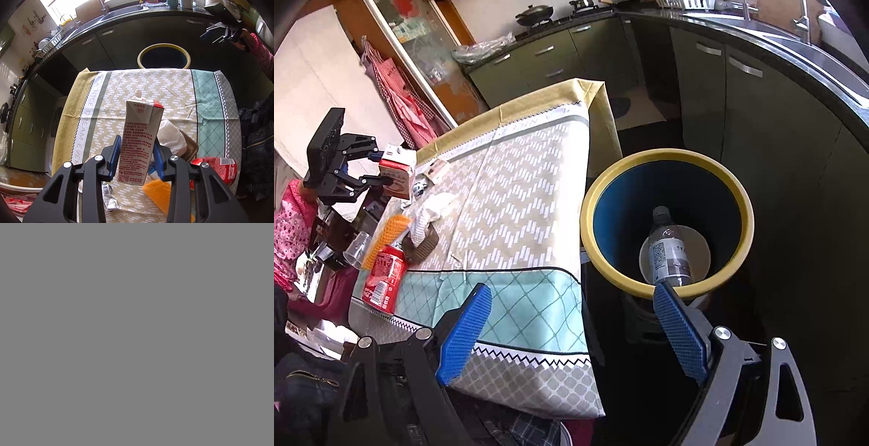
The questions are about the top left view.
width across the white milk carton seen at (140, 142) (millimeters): 32
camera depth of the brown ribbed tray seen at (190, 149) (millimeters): 185
